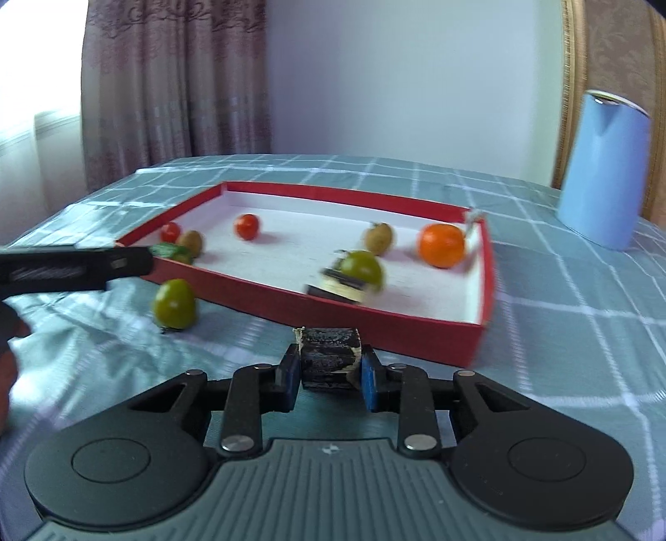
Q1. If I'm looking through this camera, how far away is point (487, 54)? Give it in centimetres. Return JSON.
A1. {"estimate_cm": 75.7}

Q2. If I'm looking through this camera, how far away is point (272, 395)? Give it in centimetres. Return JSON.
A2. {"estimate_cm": 9.1}

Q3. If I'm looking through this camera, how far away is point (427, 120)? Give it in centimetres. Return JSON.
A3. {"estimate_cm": 100.1}

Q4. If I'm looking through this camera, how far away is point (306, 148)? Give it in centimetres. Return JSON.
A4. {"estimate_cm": 131.2}

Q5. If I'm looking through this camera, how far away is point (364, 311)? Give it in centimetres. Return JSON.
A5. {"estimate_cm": 17.0}

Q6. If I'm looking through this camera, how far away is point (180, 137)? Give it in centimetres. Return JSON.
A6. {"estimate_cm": 95.1}

